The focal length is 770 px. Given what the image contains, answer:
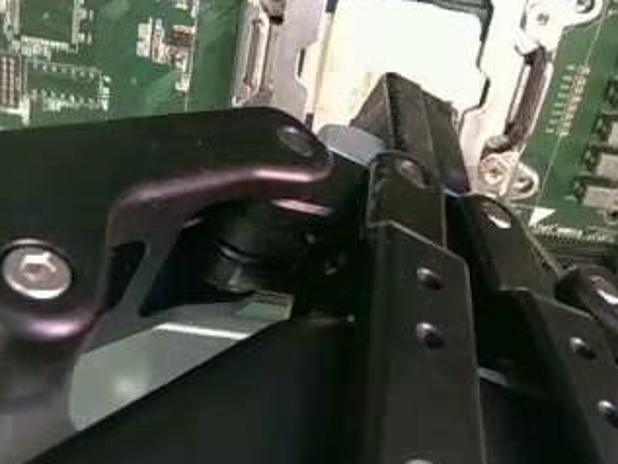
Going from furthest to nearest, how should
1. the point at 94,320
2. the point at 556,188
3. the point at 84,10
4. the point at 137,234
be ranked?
1. the point at 556,188
2. the point at 84,10
3. the point at 137,234
4. the point at 94,320

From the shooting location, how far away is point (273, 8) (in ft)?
0.66

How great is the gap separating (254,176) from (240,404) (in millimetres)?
38

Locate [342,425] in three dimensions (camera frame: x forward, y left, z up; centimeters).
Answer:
(7.3, -0.3, -1.8)

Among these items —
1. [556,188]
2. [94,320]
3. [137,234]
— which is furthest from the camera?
[556,188]

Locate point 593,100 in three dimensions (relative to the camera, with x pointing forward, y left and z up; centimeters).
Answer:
(21.6, -8.2, 3.8)

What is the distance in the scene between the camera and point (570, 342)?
0.09m

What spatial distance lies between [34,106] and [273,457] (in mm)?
174

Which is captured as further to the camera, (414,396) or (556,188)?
(556,188)

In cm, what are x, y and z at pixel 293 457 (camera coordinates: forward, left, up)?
(7.2, 0.1, -2.0)

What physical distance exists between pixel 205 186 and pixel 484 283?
0.04m

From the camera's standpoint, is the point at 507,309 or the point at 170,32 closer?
the point at 507,309

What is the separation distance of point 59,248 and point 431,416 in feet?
0.13

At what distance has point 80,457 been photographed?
0.209 feet

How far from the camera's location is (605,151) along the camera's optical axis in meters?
0.22

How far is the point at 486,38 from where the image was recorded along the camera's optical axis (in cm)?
19.9

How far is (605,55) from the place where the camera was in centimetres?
20.9

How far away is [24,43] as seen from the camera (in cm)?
20.8

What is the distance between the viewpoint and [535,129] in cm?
22.1

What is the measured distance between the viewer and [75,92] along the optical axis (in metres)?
0.22

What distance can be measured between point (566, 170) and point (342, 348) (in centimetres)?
16.3
